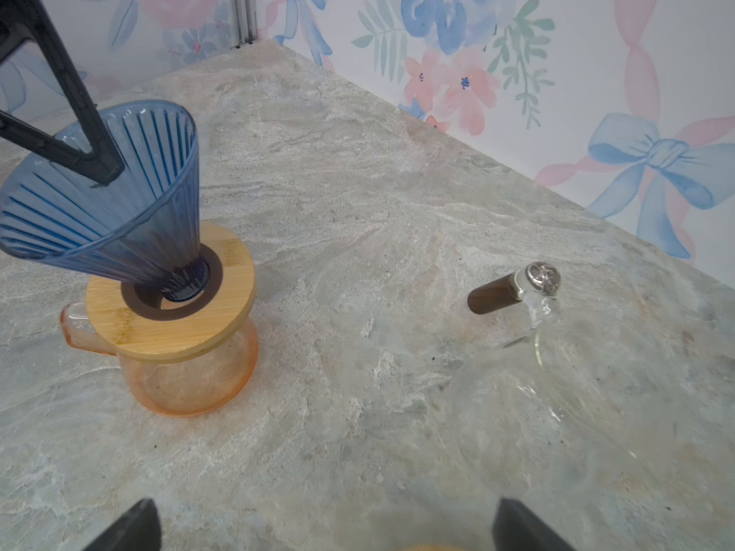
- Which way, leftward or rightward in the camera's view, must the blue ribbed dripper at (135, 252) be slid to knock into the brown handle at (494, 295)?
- Rightward
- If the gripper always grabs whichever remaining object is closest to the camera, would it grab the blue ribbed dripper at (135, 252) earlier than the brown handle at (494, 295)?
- Yes
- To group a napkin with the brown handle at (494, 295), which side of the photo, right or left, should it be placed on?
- Right
